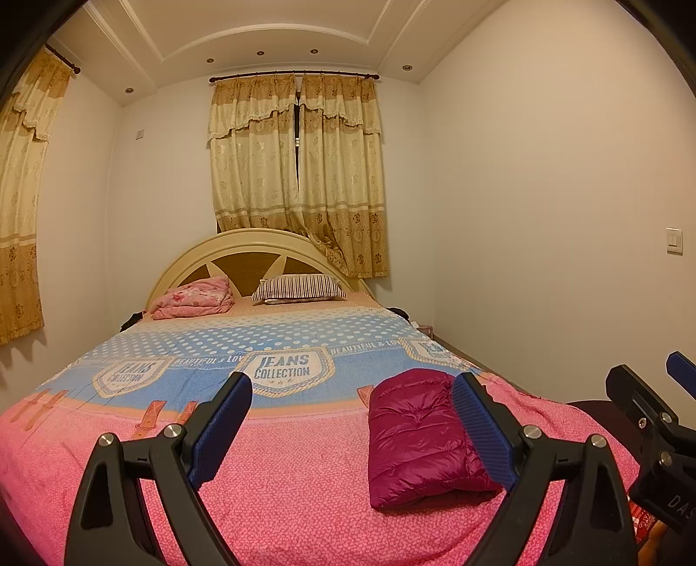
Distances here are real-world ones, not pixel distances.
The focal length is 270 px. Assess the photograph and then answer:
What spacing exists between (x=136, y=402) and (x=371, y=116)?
2.57 meters

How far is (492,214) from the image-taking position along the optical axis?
1.53 meters

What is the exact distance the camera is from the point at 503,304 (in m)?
1.53

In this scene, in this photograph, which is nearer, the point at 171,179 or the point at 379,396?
the point at 379,396

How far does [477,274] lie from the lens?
1778mm

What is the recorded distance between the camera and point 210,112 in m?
1.68

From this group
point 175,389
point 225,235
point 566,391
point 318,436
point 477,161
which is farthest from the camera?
point 225,235

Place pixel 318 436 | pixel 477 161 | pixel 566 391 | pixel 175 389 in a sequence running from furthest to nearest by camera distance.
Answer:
pixel 477 161
pixel 566 391
pixel 175 389
pixel 318 436

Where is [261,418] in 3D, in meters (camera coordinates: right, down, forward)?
(-0.204, 0.274, 0.545)

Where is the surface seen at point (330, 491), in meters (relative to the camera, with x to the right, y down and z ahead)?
(-0.032, 0.309, 0.346)

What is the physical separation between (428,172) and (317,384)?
2.23 metres

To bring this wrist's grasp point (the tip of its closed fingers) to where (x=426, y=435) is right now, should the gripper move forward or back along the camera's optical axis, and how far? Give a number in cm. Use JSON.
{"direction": "forward", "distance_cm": 26.1}

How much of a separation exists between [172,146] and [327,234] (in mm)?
1697

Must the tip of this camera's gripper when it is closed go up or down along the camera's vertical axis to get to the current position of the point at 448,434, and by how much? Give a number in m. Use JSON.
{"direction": "down", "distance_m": 0.188}

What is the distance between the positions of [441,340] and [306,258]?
55.59 inches

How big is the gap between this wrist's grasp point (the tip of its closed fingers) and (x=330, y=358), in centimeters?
79.0

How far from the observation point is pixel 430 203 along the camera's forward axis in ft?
7.56

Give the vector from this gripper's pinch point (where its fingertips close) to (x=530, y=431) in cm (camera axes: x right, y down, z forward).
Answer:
(6.1, 1.0, -6.4)

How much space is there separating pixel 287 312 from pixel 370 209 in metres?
1.16

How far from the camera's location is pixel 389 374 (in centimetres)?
76.8

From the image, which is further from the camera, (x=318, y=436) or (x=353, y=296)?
(x=353, y=296)

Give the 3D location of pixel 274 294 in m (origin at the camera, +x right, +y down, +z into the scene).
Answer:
(-0.518, -0.028, 1.768)

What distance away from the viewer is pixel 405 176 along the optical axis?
2.22 meters

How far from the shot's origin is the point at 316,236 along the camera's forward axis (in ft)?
6.98

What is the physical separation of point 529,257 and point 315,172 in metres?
1.72

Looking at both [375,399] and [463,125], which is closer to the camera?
[375,399]

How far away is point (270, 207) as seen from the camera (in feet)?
6.59
